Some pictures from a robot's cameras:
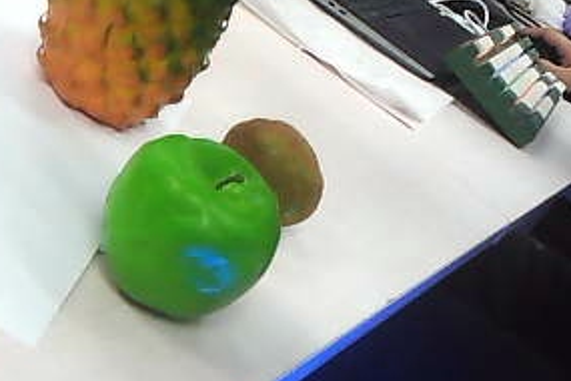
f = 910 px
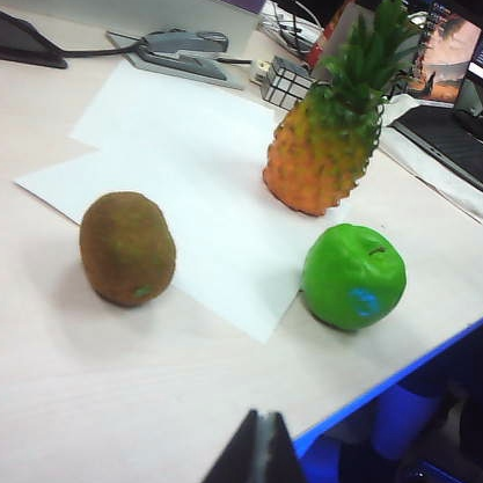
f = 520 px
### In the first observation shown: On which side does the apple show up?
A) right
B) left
B

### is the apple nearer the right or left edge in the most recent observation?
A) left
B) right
B

